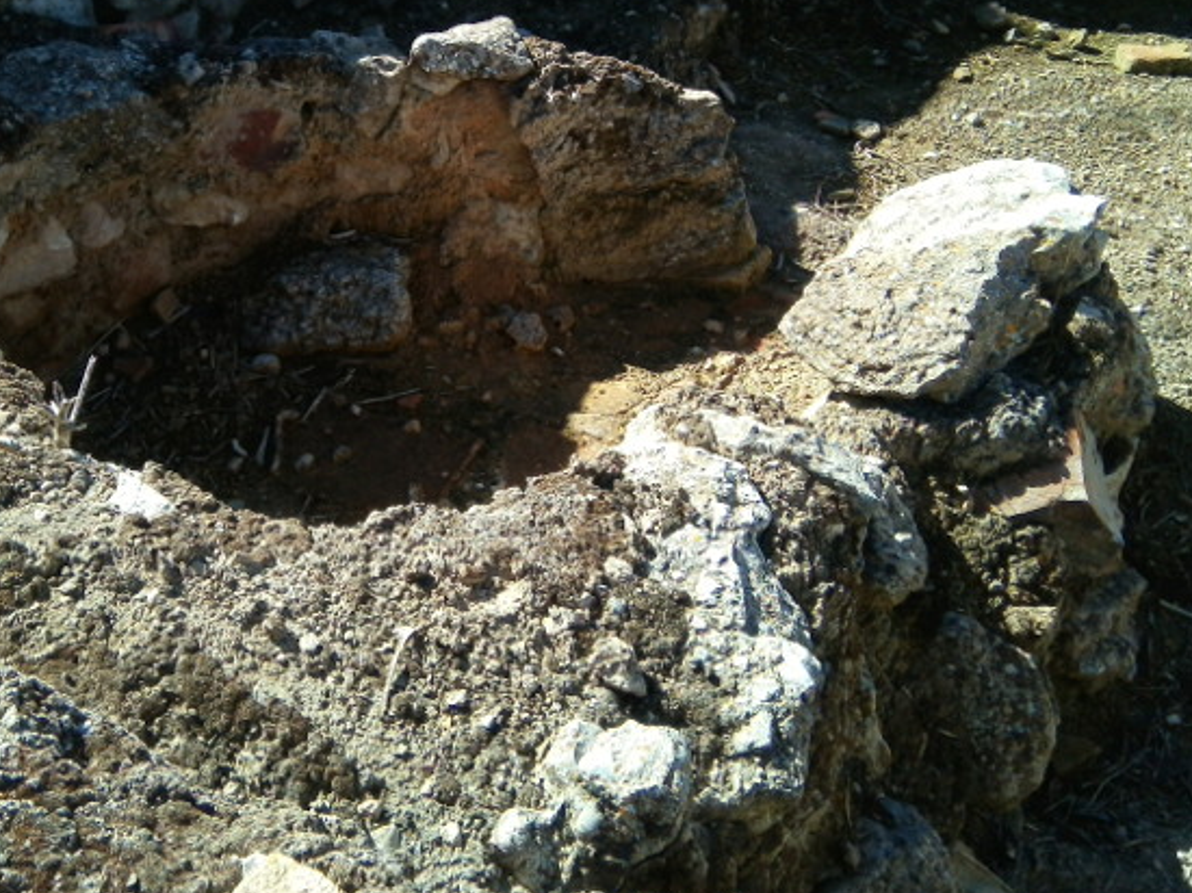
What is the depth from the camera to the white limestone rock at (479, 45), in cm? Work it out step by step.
Edge pixels: (408, 60), (534, 60)
Actual size across the view: about 25.9 cm
Size in the image = 534 - 408 = 126 px
Focal length: about 1700 px
Depth = focal length * actual size / size in the image = 1700 * 25.9 / 126 = 349.4 cm
